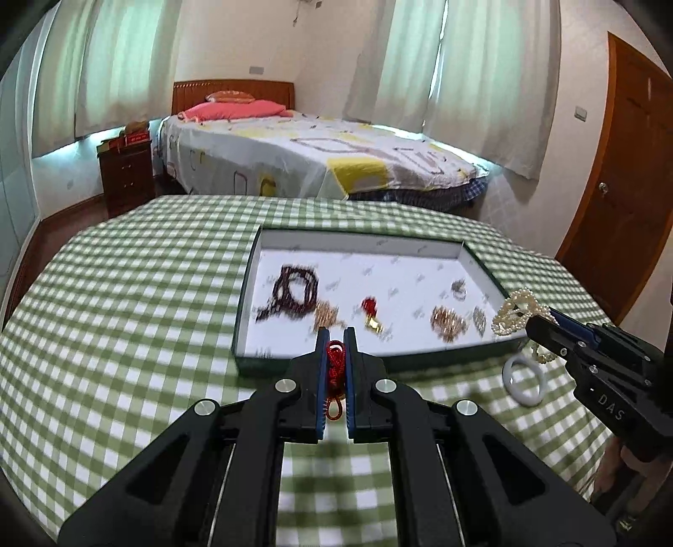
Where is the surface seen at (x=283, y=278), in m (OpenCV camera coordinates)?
(-0.064, 0.008, 0.304)

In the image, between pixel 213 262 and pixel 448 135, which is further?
pixel 448 135

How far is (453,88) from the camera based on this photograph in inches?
51.97

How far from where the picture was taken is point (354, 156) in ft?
2.26

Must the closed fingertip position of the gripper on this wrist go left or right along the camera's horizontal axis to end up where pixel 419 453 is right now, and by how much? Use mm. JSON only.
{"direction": "right", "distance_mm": 20}

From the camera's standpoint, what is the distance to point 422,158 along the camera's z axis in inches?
43.01

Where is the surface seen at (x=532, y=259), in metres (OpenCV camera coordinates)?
(0.478, -0.029, 0.503)

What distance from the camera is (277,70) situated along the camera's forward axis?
2.13m

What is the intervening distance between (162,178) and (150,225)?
203.3cm

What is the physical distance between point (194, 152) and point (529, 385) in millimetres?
1473

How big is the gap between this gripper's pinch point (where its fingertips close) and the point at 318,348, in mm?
29

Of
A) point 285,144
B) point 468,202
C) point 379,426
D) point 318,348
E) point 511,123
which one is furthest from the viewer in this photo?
point 468,202

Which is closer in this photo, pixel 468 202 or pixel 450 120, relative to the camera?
pixel 450 120

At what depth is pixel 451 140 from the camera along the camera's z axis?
150.3cm

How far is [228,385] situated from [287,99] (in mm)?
3016

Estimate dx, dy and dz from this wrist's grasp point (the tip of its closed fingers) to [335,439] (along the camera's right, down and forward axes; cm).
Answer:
(-0.1, 9.5, 3.9)

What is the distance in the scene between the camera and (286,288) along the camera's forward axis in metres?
0.29

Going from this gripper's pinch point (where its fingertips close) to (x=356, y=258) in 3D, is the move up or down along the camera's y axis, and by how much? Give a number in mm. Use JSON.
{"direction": "up", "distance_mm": 53}

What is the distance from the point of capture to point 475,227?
2.077 ft

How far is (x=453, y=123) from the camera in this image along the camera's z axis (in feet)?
4.73

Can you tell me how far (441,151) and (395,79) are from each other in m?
0.76

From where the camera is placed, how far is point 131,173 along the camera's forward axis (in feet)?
4.59

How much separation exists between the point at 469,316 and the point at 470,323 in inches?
0.58

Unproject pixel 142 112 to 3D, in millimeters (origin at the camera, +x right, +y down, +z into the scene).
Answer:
(-1608, -1319, 1374)

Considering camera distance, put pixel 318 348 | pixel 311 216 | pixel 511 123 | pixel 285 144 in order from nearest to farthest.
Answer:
pixel 318 348 → pixel 311 216 → pixel 285 144 → pixel 511 123

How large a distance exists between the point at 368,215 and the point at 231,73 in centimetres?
247.8
